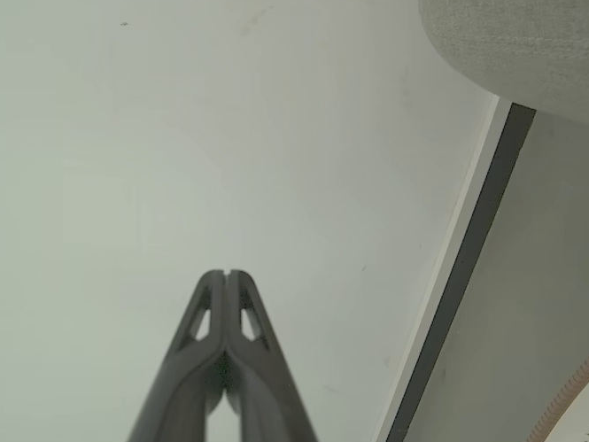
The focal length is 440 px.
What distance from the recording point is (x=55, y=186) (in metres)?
0.60

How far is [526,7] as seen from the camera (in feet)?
0.83

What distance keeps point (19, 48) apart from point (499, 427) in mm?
898

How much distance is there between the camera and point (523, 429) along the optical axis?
0.66 m

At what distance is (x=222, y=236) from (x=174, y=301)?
14.5 cm

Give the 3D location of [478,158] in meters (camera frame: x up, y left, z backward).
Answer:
(0.093, -0.276, -0.710)

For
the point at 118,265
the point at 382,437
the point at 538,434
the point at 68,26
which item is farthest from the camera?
the point at 382,437

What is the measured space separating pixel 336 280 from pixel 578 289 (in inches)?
13.09

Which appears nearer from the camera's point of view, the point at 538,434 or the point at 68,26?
the point at 538,434

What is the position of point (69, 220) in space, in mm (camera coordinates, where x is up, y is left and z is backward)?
(3, 345, -625)

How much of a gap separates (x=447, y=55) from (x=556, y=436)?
36.3 cm

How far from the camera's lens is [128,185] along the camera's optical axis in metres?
0.62

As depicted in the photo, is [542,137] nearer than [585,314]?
No

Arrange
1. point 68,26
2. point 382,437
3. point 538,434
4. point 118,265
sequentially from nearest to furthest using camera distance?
point 538,434 → point 68,26 → point 118,265 → point 382,437

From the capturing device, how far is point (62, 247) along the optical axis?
638 mm

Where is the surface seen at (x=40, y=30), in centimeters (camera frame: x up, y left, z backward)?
(24.7, 32.6, -53.0)

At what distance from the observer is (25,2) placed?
20.29 inches

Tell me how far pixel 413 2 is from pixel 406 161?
0.699 feet

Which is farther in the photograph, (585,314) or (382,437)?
(382,437)

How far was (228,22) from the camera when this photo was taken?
0.57 m

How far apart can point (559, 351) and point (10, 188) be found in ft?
2.67

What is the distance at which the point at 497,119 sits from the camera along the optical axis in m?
0.69

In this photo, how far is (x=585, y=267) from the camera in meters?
0.60
